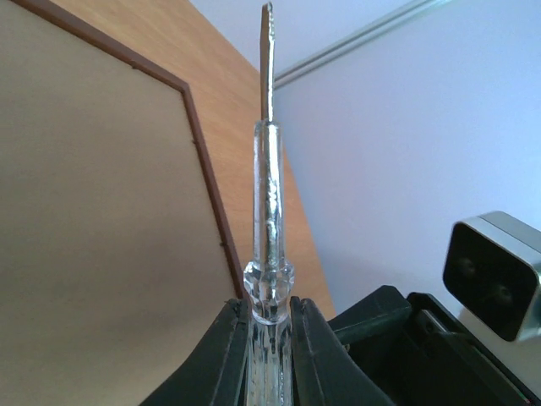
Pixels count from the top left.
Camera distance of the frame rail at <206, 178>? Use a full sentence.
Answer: The estimated depth of the frame rail at <206, 178> from the camera is 41.6 centimeters.
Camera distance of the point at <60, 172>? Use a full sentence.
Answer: The estimated depth of the point at <60, 172> from the camera is 23.7 centimeters.
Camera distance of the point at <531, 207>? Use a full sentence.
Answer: The estimated depth of the point at <531, 207> from the camera is 62.0 centimeters.
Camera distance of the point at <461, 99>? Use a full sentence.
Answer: The estimated depth of the point at <461, 99> from the camera is 69.5 centimeters.
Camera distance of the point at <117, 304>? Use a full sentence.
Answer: The estimated depth of the point at <117, 304> from the camera is 24.1 centimeters.
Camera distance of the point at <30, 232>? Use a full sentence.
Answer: The estimated depth of the point at <30, 232> from the camera is 20.3 centimeters.
